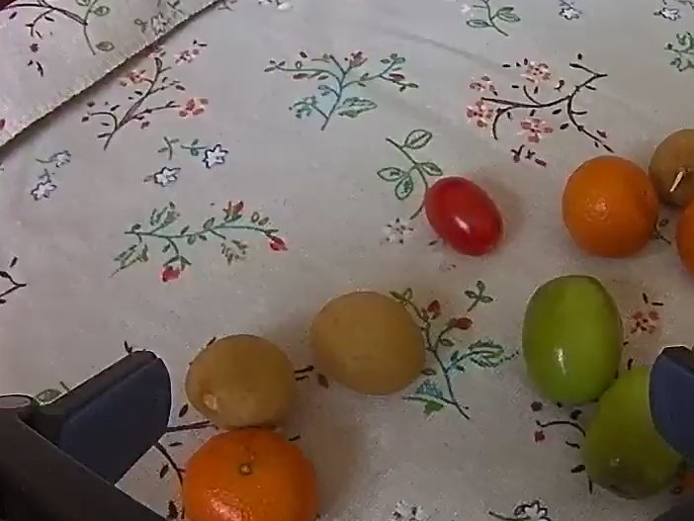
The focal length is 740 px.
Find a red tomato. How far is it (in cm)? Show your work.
Pixel: (463, 212)
Endpoints: (432, 184), (494, 246)
Size in pixels = √((494 - 432)² + (246 - 184)²) = 88 px
Physical size ≈ 2.7 cm
Depth = focal length × physical size / size in pixels = 740 × 2.7 / 88 = 22.7 cm
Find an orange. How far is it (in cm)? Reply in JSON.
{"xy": [249, 488], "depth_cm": 16.3}
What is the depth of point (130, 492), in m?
0.182
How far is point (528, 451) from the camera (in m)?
0.193
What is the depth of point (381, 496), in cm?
18.5
